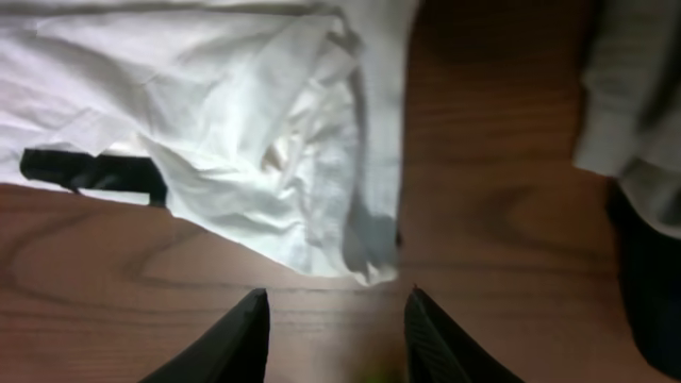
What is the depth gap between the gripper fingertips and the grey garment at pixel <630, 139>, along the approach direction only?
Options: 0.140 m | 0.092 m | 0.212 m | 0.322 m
0.092 m
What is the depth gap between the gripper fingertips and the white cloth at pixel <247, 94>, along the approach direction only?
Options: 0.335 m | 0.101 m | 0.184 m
0.101 m
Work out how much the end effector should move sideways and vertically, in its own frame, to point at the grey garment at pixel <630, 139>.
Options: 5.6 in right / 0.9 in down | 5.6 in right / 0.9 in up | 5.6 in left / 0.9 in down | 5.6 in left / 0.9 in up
5.6 in right / 0.9 in up
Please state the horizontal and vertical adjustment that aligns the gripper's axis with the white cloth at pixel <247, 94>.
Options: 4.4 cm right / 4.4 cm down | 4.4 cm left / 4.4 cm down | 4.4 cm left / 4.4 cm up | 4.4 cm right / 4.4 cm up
4.4 cm left / 4.4 cm up
